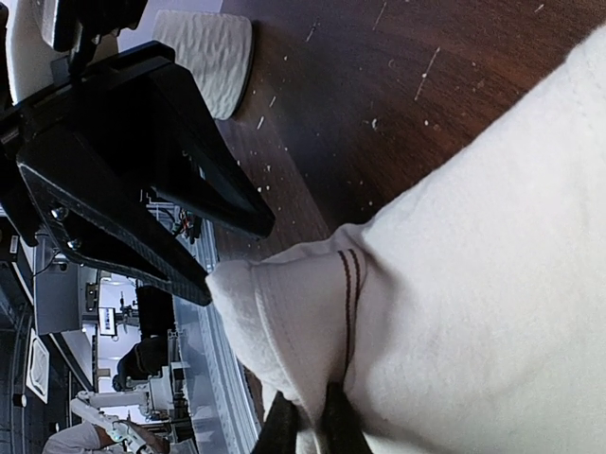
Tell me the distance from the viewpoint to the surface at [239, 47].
around 22.6 cm
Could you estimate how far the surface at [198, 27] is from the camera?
around 21.2 cm
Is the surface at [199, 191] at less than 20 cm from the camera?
yep
